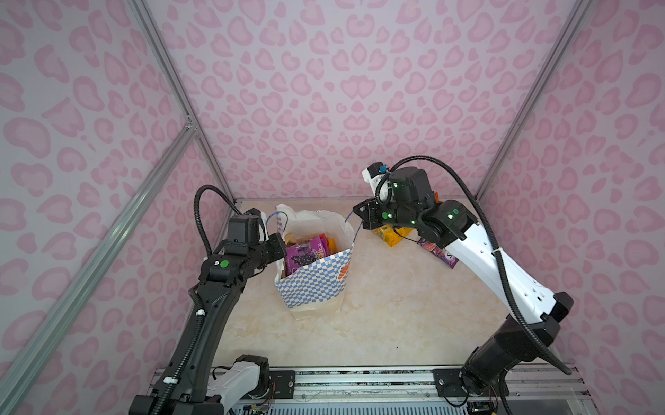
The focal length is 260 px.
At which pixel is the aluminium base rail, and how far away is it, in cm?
(317, 386), 76.1 cm
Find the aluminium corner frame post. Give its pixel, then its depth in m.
(162, 50), 0.757 m
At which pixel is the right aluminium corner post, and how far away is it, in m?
(582, 7), 0.700 m
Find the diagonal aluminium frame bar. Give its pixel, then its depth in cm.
(81, 278), 53.5 cm
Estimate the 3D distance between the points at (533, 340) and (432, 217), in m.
0.232
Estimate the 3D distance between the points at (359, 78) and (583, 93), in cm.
65.4
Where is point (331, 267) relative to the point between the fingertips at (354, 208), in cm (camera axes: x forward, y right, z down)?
3.3, -6.2, 16.2
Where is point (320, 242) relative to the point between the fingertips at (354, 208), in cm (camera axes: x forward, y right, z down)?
11.5, -9.9, 10.0
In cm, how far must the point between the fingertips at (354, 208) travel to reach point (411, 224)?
19.2
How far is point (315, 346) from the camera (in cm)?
82.2
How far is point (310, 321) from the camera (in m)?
0.869
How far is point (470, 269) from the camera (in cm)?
47.8
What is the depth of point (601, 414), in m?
0.704
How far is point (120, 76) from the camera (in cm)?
66.4
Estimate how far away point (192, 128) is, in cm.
91.3
